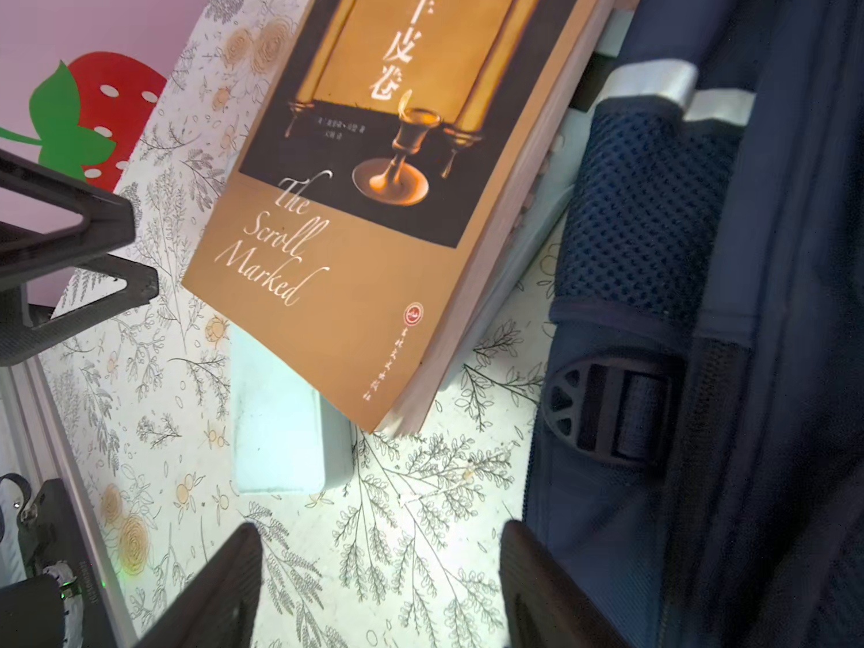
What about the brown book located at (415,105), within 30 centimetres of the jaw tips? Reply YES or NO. YES
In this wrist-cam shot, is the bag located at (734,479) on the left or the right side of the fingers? right
